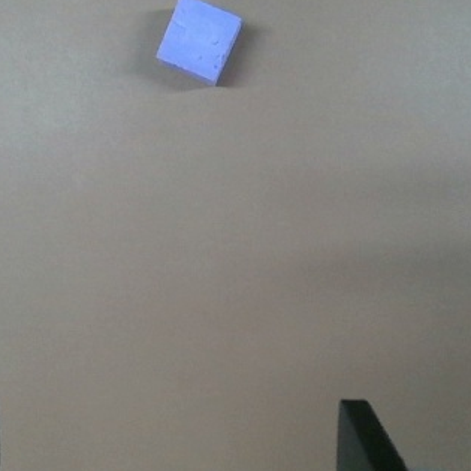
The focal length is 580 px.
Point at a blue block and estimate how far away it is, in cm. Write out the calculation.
Position in the image: (198, 41)
Endpoints: (185, 71), (212, 6)
Span in the image = sqrt((212 - 185)^2 + (71 - 6)^2) = 70 px
Real span: about 6.3 cm
Distance = focal length * real span / span in the image = 580 * 6.3 / 70 = 52.2 cm
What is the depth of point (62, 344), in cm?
63.0
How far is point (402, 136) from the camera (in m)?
0.597
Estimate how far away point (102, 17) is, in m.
0.582
